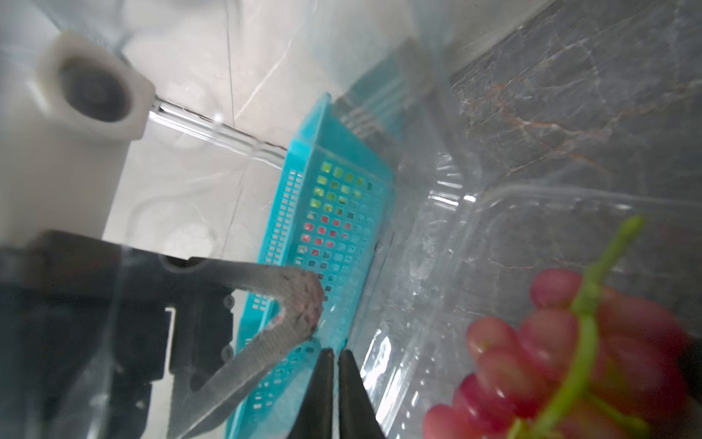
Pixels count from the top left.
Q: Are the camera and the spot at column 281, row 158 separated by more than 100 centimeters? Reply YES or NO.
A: NO
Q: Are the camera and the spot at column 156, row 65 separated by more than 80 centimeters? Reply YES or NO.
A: NO
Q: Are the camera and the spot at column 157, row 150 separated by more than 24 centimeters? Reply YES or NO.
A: YES
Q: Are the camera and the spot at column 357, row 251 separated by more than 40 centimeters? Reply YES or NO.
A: NO
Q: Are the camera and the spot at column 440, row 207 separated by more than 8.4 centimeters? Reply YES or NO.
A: YES
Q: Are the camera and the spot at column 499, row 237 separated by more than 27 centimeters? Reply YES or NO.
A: NO
